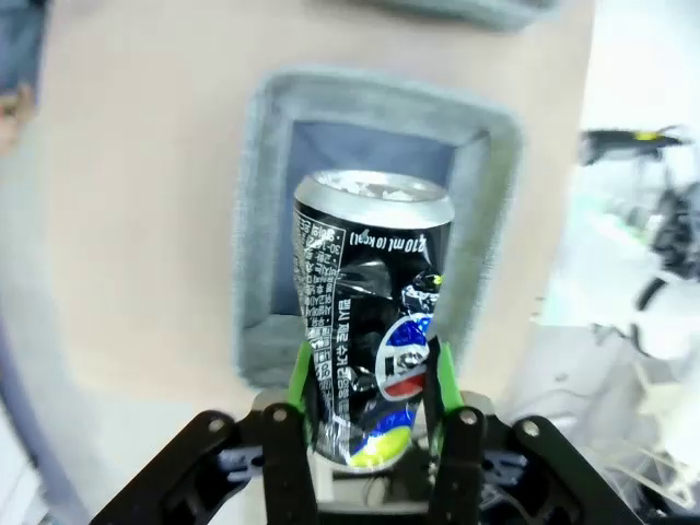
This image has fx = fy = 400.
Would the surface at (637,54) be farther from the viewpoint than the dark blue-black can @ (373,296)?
yes
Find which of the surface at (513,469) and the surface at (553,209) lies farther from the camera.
The surface at (553,209), it's more distant.
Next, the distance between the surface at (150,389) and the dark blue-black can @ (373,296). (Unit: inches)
About 18.0 in, straight-line.
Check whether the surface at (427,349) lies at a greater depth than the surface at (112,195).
no
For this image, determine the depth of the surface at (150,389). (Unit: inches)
It's about 17.7 in away.
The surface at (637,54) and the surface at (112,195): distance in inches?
About 30.9 in, straight-line.
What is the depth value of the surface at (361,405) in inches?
It's roughly 5.2 in from the lens.
